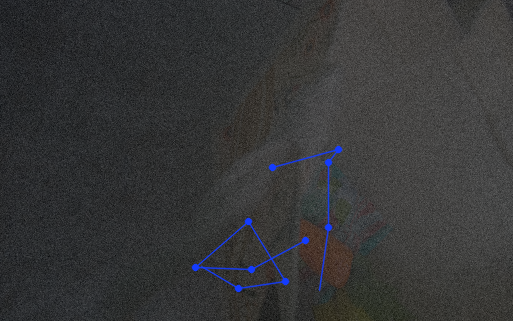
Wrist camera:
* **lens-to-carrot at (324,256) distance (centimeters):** 23.8
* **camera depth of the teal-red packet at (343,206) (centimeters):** 27.2
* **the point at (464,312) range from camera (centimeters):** 21.2
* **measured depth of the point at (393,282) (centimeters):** 26.8
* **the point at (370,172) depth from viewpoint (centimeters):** 27.2
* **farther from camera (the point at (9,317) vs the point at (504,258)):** point at (9,317)
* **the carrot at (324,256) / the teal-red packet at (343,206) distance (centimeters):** 6.0
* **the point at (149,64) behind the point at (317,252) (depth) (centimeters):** 12.8
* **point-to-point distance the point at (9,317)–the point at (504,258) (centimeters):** 44.6
